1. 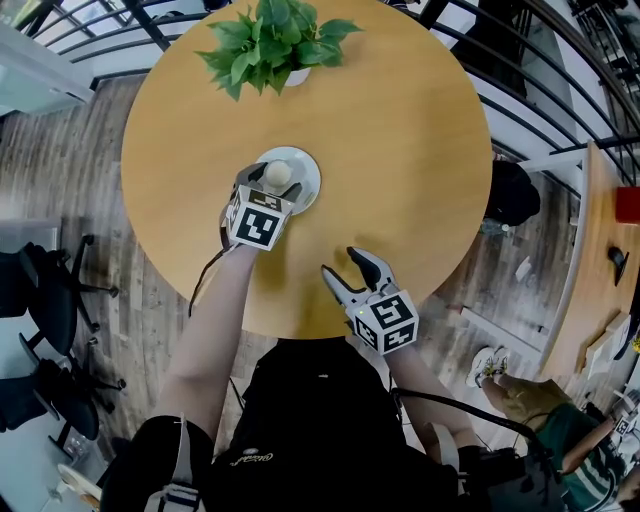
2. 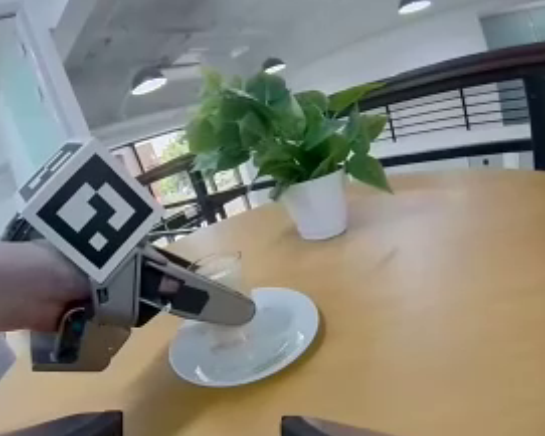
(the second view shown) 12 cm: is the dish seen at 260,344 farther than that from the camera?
yep
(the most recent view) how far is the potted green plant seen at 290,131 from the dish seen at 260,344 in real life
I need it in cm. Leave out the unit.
30.4
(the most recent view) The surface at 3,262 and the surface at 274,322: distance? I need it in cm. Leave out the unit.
23.8
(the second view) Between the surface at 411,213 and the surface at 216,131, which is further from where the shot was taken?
surface at 411,213
